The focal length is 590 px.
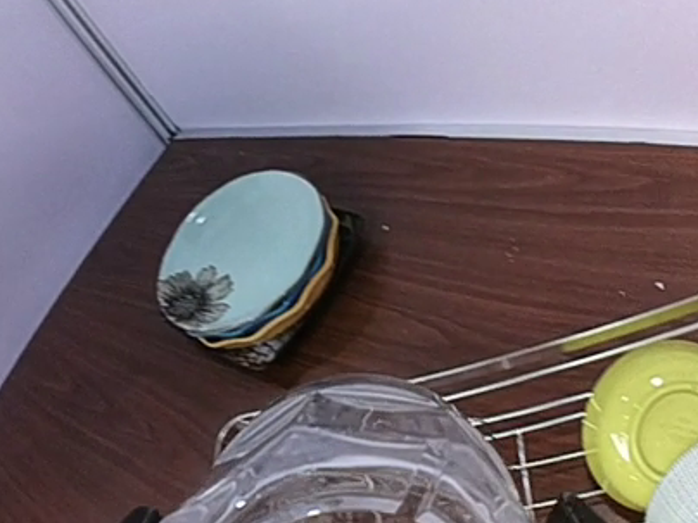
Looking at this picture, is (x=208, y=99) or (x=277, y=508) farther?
(x=208, y=99)

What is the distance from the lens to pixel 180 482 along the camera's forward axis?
0.515 m

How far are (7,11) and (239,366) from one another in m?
0.644

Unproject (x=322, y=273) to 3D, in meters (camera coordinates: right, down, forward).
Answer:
(-0.024, 0.011, 0.535)

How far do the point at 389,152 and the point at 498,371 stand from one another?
31.8cm

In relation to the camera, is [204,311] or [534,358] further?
[204,311]

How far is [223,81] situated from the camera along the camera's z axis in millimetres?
809

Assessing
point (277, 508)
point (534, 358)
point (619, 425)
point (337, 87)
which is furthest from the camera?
point (337, 87)

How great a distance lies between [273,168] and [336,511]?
27.02 inches

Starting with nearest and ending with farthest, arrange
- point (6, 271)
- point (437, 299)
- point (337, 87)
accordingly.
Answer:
point (437, 299) < point (337, 87) < point (6, 271)

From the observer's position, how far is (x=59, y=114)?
2.723 feet

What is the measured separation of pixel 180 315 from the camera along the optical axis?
0.559 m

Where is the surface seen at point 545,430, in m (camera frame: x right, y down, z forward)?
(0.143, 0.126, 0.404)

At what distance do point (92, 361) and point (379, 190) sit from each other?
16.16 inches

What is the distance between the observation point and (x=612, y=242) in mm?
471

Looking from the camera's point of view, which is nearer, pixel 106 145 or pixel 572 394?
pixel 572 394

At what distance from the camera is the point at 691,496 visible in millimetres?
252

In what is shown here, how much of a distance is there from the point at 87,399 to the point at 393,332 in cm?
38.5

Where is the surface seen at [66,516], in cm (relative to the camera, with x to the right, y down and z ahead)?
(-30.3, 28.0, 54.5)

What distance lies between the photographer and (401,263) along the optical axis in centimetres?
56.3

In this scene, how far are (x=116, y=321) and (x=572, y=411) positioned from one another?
0.552 meters

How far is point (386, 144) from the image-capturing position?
0.686 m

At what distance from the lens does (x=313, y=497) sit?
98 millimetres
